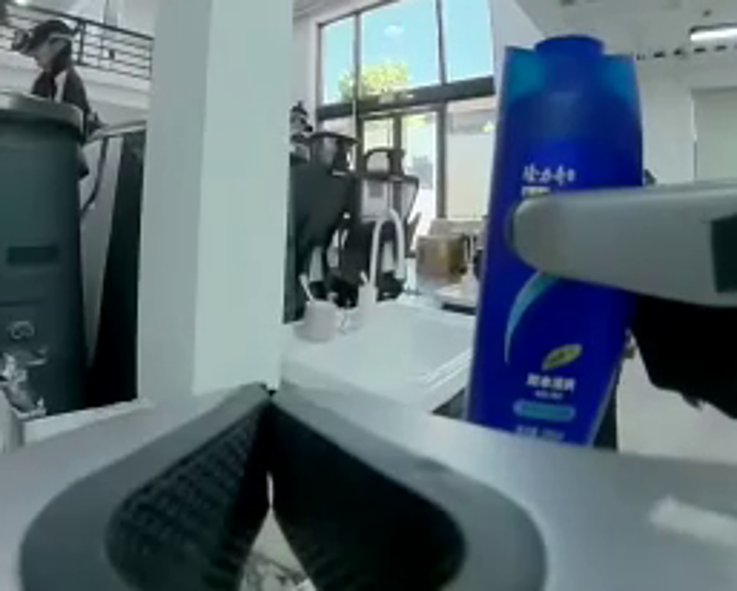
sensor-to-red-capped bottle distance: Not visible
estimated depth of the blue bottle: 0.15 meters
